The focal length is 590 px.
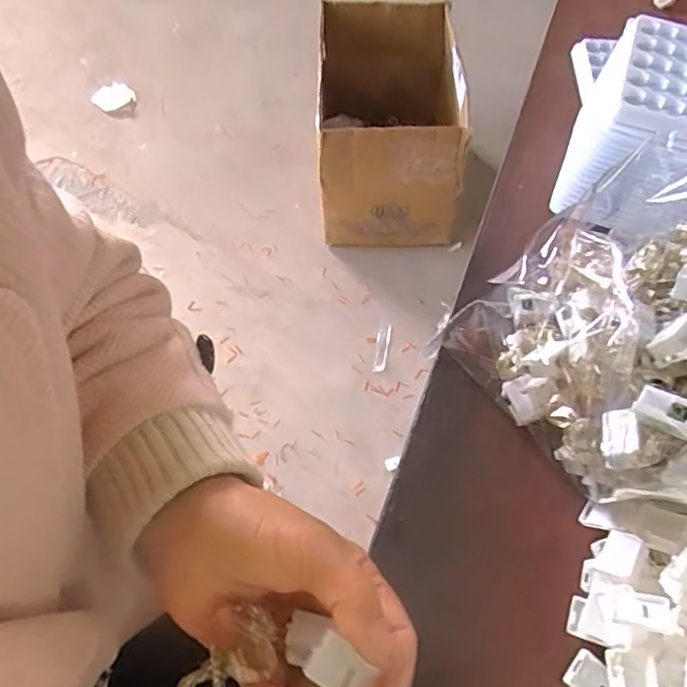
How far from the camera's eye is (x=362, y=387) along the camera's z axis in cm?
113.8

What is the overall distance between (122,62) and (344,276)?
0.833 metres

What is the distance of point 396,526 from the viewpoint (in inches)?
12.89

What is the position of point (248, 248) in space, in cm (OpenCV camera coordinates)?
(-19.9, -20.3, 128.5)

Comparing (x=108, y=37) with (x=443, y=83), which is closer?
(x=443, y=83)

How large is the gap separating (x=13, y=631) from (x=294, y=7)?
168.7cm

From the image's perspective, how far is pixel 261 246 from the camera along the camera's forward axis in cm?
129.0

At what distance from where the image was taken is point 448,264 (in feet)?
4.130

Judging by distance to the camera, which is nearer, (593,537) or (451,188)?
(593,537)

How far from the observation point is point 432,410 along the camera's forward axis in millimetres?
353

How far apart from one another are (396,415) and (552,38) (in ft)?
2.397

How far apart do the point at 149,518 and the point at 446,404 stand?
174mm

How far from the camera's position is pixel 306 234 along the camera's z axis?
1.290 meters

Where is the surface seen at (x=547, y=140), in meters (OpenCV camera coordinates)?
(0.158, -0.156, 0.449)

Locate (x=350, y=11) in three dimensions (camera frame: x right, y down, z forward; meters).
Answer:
(0.020, -0.744, 1.338)

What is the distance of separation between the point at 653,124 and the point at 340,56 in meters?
1.256

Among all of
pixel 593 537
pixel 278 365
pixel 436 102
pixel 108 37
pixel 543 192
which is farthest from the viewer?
pixel 108 37

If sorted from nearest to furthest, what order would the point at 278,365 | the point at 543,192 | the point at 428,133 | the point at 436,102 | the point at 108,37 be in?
the point at 543,192 < the point at 428,133 < the point at 278,365 < the point at 436,102 < the point at 108,37

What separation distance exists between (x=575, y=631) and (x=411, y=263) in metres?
1.014

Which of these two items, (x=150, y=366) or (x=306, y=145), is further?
(x=306, y=145)

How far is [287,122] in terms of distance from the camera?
146.3cm

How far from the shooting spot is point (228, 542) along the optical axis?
0.258 meters

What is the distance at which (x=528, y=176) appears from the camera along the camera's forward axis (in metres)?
0.437
